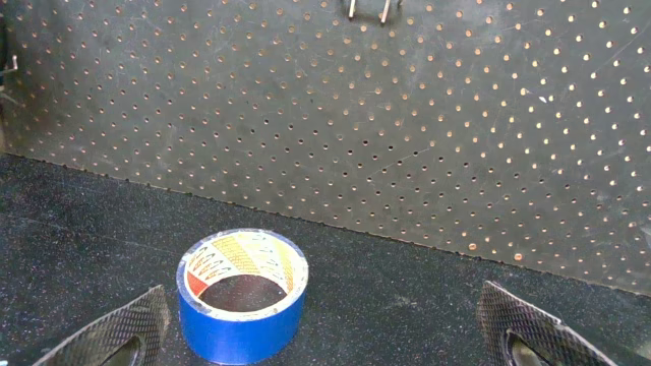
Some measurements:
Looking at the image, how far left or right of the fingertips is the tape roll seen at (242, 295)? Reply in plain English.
Just about 7.1 cm to the left.
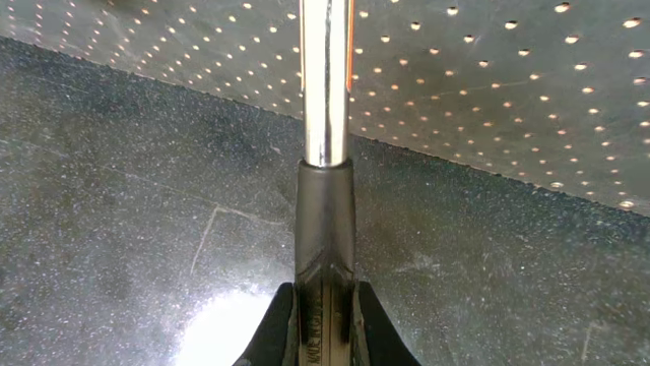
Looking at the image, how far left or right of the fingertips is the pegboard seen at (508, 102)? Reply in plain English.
Just about 10.1 cm to the right.
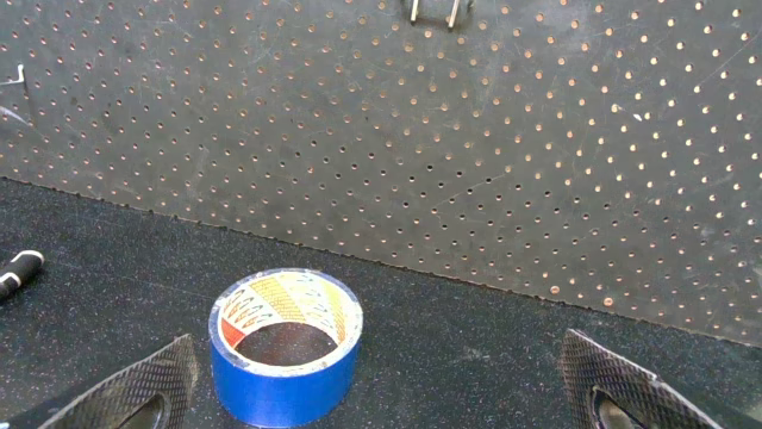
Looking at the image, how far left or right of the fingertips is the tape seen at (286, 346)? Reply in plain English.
Just about 6.9 cm to the left.
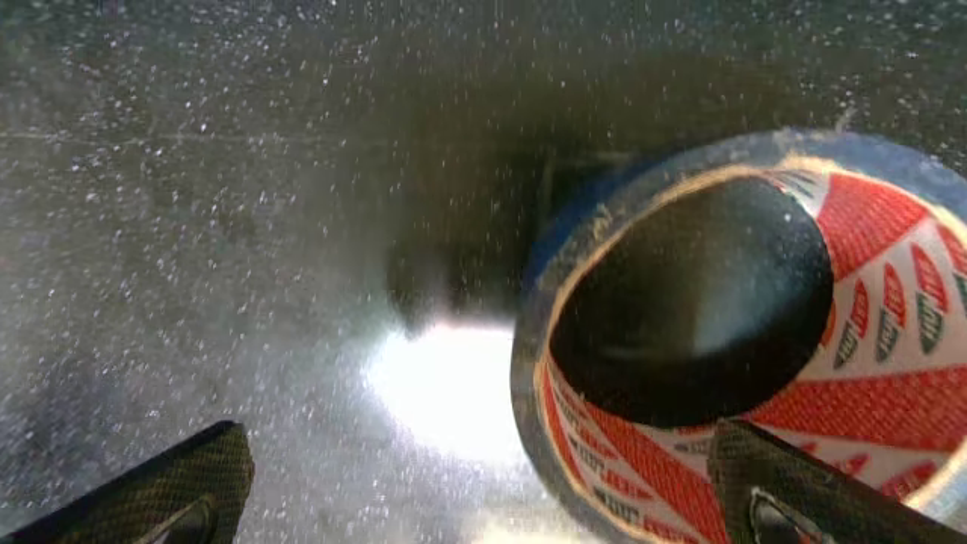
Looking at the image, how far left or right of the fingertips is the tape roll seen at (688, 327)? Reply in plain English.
Just about 5.7 cm to the right.
